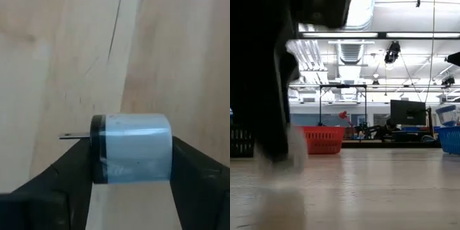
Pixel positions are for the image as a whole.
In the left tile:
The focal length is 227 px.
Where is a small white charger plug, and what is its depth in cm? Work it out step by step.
Pixel: (132, 150)
Opposite edges: (114, 114), (118, 182)
Apparent size = √((118 − 114)² + (182 − 114)²) = 68 px
Actual size ≈ 2.9 cm
Distance from the camera = focal length × actual size / apparent size = 227 × 2.9 / 68 = 9.7 cm
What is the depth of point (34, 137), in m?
0.129
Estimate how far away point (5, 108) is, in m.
0.129
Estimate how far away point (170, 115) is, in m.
0.133
